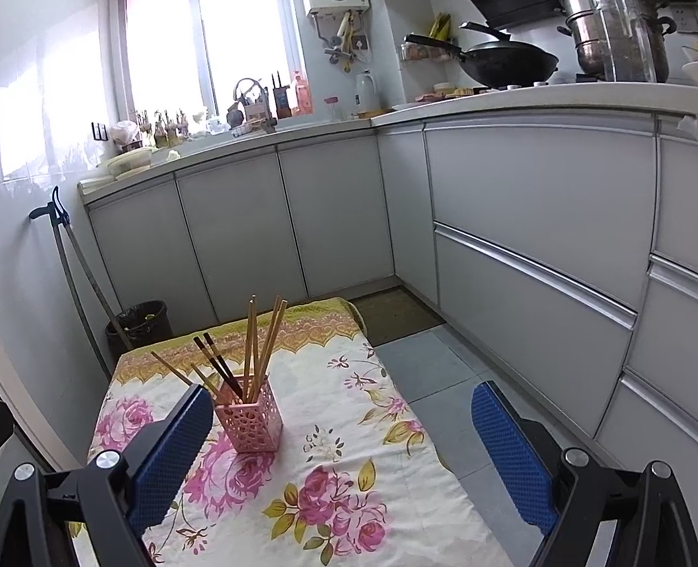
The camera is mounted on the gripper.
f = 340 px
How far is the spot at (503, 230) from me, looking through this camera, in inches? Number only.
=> 29.2
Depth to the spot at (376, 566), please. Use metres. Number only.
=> 0.269
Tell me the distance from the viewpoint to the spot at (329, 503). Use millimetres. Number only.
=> 360
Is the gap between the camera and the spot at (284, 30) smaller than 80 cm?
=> No
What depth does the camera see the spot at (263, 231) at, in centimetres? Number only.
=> 128.7
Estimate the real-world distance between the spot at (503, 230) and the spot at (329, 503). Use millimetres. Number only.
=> 676
